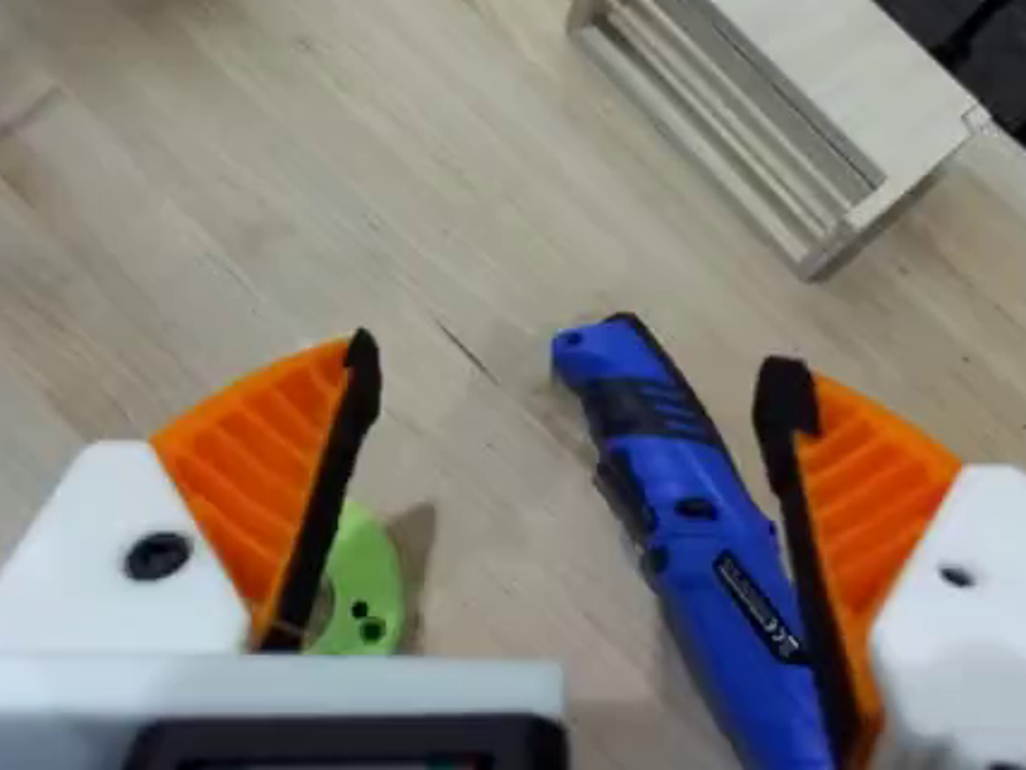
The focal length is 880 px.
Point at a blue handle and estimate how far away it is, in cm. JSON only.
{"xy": [670, 480], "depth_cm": 34.7}
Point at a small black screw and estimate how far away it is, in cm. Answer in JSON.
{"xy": [159, 555], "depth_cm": 12.3}
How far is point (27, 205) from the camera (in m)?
0.376
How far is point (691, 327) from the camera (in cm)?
41.2
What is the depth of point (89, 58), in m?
0.407
